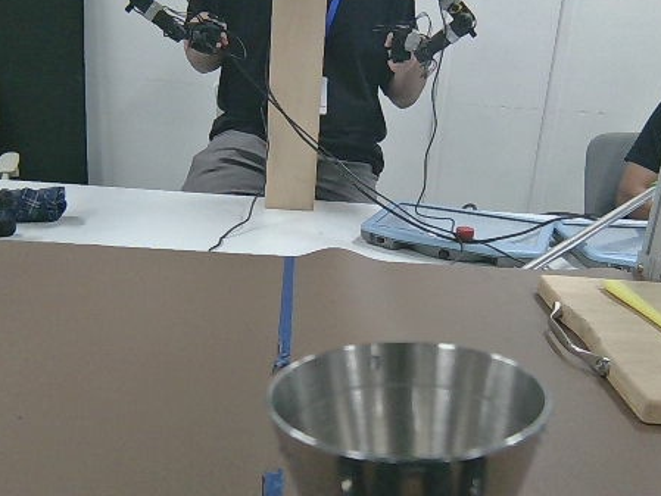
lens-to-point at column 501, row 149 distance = 2.59 m
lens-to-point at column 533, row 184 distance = 2.64 m
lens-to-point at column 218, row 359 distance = 0.47 m
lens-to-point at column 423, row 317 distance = 0.57 m
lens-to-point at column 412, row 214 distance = 1.19 m
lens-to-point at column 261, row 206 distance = 1.31 m
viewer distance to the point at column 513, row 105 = 2.55 m
